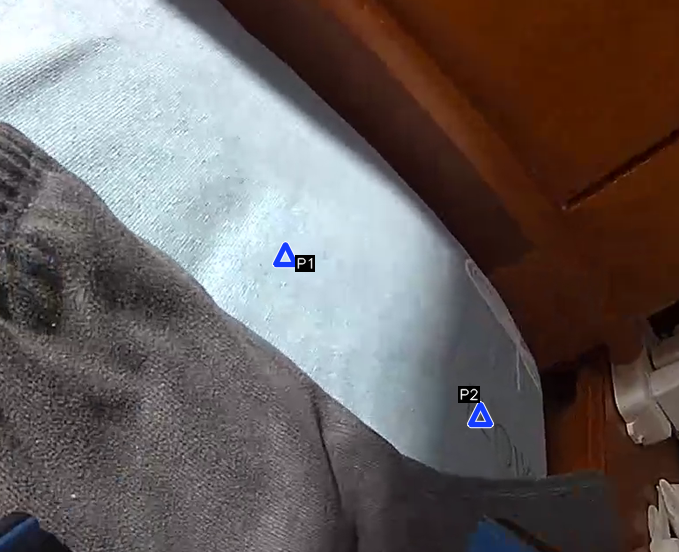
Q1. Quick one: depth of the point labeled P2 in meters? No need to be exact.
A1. 0.33

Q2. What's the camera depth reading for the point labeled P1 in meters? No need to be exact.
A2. 0.26

